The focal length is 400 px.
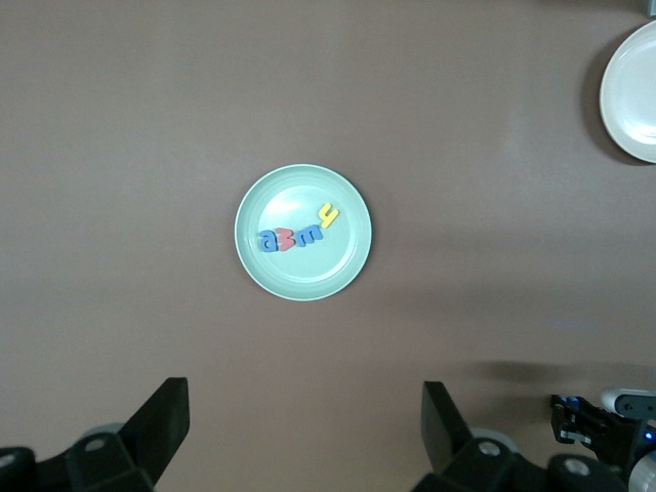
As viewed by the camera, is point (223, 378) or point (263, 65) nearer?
point (263, 65)

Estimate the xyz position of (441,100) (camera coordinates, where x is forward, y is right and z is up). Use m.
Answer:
(0.579, 0.161, 0.219)

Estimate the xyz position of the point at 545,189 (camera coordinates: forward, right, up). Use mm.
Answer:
(591, 321, 92)

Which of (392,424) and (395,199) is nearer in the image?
(395,199)

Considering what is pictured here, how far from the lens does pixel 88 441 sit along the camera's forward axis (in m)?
0.10

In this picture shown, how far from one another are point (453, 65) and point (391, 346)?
1.415ft

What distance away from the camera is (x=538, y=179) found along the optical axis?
59.0 centimetres

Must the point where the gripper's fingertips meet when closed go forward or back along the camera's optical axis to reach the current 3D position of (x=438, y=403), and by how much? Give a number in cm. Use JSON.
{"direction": "back", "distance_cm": 3.3}

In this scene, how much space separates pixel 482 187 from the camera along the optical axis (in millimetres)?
592

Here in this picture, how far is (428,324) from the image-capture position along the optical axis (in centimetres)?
61.7

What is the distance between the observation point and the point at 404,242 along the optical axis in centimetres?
60.3

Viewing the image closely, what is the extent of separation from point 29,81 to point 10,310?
1.154 ft

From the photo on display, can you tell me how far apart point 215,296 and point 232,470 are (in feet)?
0.96

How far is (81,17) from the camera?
57.2 centimetres

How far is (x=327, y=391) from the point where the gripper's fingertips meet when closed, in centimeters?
49.5

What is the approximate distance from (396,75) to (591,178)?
0.33 metres

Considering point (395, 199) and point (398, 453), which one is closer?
point (395, 199)

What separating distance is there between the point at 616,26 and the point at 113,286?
2.756 feet

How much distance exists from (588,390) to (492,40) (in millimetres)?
558

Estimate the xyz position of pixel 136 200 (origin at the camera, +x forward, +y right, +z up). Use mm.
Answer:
(600, -295, 76)

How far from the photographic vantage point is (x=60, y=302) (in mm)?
621

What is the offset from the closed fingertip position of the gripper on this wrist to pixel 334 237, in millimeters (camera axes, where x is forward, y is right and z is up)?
(432, 15, 82)

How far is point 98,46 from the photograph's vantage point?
0.58 m

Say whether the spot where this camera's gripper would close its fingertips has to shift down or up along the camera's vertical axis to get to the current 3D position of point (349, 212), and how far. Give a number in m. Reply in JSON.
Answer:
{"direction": "up", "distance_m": 0.118}

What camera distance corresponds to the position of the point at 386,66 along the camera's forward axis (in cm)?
57.4
